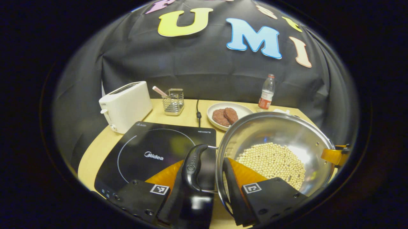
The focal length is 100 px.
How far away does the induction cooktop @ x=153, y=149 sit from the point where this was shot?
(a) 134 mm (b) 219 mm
(b) 219 mm
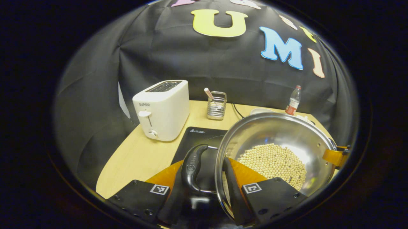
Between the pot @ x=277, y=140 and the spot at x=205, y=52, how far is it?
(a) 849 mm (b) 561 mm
(b) 561 mm
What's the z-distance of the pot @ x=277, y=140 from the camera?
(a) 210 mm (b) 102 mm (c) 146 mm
(a) 210 mm
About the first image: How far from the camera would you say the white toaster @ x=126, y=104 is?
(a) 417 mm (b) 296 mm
(b) 296 mm
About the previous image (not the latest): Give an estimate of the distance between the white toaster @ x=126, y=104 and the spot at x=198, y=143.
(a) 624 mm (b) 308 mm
(b) 308 mm
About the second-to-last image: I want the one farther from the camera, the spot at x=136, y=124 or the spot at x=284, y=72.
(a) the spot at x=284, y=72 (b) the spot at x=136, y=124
(a) the spot at x=284, y=72
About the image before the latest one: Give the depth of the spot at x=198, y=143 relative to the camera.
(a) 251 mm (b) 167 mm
(a) 251 mm
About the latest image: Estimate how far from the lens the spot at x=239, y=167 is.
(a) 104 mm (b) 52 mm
(a) 104 mm
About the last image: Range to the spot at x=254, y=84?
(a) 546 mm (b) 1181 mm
(a) 546 mm
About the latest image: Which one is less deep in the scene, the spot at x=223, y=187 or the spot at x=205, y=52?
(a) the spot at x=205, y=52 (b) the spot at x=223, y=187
(b) the spot at x=223, y=187
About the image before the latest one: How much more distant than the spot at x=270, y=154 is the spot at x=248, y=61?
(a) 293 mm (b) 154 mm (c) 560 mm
(a) 293 mm
